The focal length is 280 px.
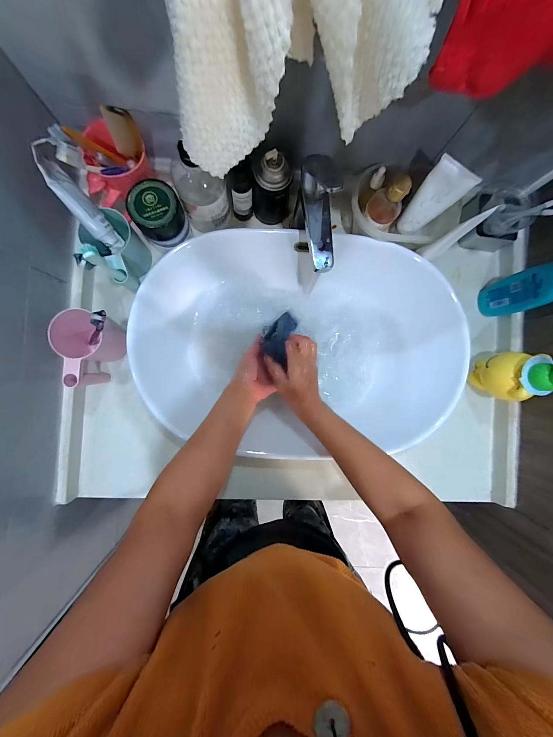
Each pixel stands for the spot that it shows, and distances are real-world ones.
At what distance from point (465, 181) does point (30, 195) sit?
24.16 inches

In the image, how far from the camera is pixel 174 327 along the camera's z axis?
508mm

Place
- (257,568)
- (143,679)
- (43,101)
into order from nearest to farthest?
1. (143,679)
2. (257,568)
3. (43,101)

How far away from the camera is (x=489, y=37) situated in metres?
0.20

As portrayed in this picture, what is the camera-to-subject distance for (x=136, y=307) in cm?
45.4

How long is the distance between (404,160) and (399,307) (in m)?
0.25

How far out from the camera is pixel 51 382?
1.415 feet

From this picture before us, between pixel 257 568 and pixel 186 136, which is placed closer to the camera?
pixel 186 136

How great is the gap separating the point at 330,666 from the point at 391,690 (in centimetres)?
4.0

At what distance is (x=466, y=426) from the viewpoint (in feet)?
1.83

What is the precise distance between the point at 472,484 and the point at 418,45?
644 mm

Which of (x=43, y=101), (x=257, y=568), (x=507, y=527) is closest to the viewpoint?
(x=257, y=568)

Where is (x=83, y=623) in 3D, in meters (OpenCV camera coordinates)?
(-0.143, 0.189, 0.206)

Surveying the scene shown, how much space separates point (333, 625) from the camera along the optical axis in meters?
0.22

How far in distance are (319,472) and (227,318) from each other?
1.145 feet

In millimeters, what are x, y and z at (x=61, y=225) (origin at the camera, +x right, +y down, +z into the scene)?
(-355, -236, 458)

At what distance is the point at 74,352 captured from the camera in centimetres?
46.3

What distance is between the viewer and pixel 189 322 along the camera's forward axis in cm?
52.4

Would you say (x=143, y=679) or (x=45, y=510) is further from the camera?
(x=45, y=510)

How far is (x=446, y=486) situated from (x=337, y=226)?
1.837 feet

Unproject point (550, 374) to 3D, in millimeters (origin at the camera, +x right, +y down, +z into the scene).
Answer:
(412, 9, 419)

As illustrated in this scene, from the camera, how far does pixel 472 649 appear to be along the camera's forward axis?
8.20 inches

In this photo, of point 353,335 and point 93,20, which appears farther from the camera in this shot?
point 353,335
